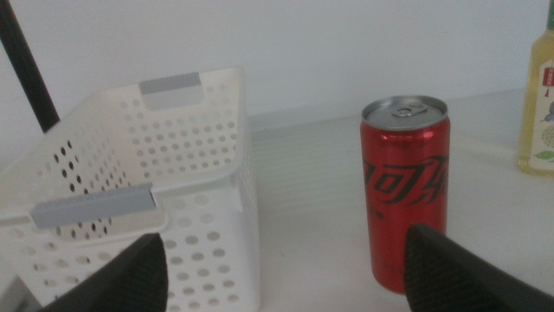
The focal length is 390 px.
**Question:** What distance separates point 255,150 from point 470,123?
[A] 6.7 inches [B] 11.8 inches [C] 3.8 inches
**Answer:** [B]

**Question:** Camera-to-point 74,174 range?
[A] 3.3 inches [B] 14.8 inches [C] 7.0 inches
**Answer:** [B]

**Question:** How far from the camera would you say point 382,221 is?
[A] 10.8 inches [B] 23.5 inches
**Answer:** [A]

